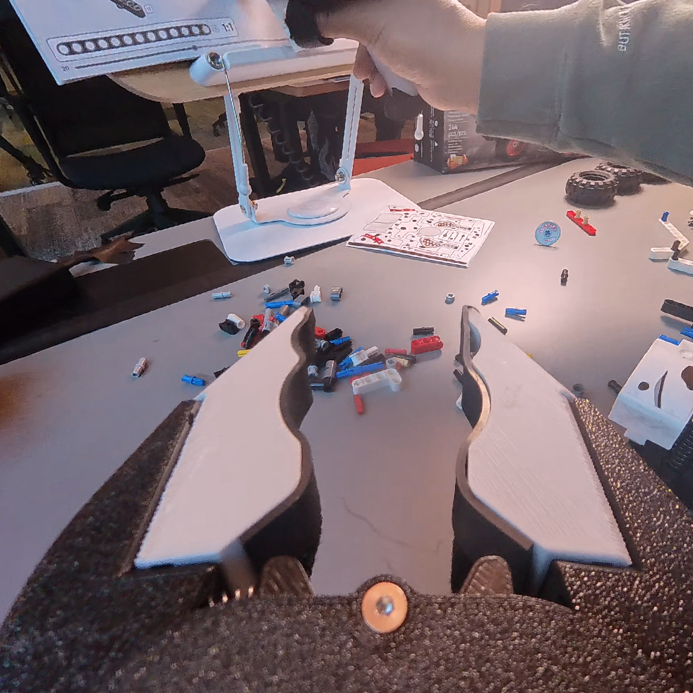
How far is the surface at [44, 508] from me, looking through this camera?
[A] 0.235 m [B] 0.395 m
A
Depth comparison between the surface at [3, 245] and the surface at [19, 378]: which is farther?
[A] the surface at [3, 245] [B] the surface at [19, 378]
A
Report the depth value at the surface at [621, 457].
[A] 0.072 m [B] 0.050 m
A
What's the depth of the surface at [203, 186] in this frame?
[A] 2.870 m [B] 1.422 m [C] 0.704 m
A
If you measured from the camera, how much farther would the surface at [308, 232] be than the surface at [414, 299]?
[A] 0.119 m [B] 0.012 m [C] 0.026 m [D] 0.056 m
A
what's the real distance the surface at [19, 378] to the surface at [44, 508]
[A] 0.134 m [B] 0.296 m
A
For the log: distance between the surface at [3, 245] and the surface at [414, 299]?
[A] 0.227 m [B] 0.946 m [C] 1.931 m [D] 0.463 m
C
